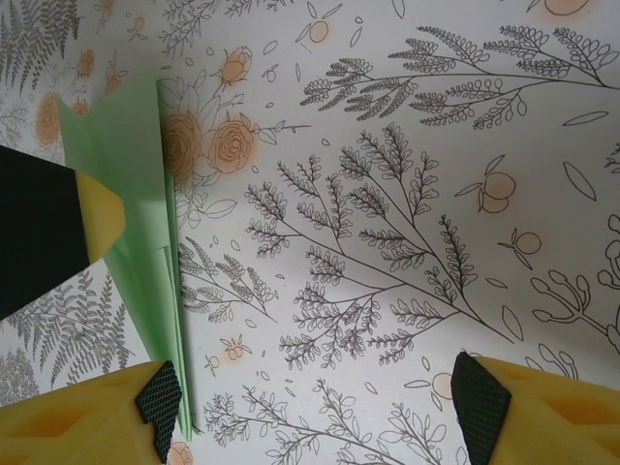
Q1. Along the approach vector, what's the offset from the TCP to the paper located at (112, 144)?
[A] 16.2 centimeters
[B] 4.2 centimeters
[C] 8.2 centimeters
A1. A

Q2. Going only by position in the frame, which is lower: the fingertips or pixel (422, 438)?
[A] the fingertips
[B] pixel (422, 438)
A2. B

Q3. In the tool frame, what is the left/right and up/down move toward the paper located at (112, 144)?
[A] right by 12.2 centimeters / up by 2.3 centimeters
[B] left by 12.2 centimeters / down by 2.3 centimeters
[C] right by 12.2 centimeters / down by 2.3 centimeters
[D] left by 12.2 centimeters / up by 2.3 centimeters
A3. D

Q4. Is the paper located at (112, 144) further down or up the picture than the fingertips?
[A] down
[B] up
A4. B

